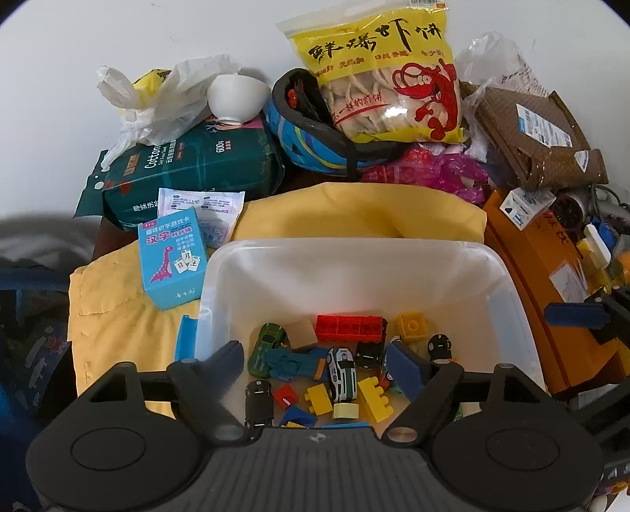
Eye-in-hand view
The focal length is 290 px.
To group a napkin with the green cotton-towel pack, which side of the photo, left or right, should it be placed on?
Left.

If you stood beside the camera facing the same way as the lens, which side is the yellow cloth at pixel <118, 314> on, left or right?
Left.

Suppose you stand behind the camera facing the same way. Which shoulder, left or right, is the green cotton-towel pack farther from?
Right.

